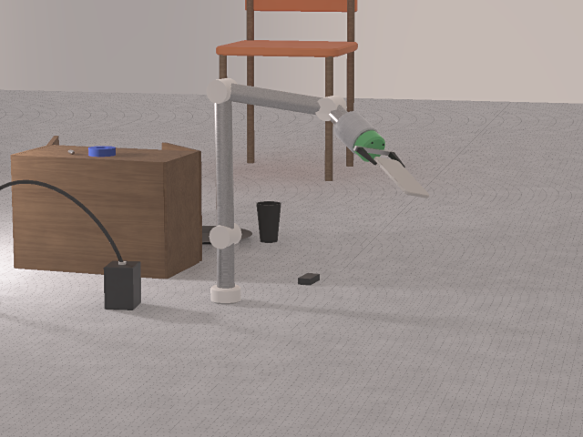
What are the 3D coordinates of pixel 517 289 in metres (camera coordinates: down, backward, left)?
(0.169, -3.827, -0.543)

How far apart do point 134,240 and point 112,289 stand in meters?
0.36

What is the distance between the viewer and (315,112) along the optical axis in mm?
3602

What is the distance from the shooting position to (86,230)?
13.057ft

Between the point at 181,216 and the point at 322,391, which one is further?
the point at 181,216

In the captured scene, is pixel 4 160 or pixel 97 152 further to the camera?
pixel 4 160

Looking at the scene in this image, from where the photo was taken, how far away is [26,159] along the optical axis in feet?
13.12

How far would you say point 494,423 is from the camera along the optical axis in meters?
2.75

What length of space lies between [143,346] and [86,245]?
30.01 inches

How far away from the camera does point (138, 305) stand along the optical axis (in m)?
3.64

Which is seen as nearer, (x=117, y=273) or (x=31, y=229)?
(x=117, y=273)

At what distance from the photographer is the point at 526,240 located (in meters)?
4.45

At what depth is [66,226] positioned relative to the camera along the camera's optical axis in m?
4.00

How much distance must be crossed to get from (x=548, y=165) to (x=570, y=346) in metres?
2.74

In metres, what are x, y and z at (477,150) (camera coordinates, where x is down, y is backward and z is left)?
(-0.271, -6.373, -0.743)

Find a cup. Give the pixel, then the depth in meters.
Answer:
[269,220], 4.392 meters

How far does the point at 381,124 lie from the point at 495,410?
4.53 meters

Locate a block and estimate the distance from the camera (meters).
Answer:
[308, 279], 3.862 meters

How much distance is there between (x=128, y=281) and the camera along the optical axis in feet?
11.77
